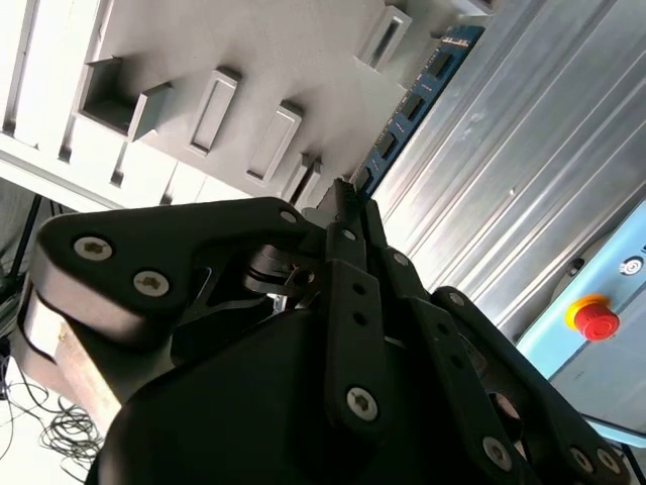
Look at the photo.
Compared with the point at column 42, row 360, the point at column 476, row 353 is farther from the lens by twenty-six millimetres.
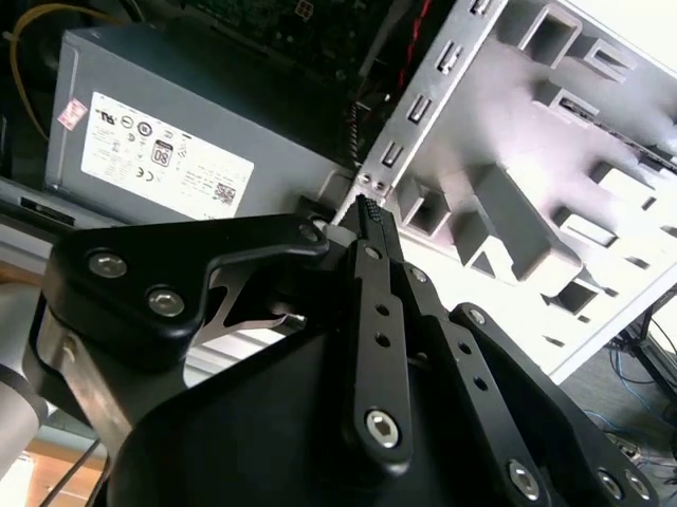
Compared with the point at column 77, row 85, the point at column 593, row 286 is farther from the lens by one hundred eighty-three millimetres.
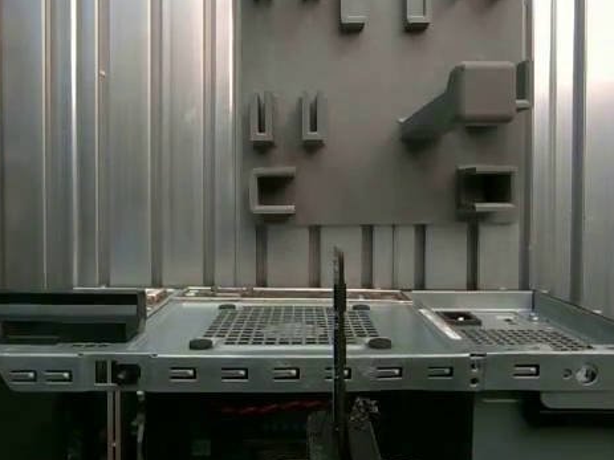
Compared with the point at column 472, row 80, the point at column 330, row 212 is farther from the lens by one hundred forty-two millimetres.
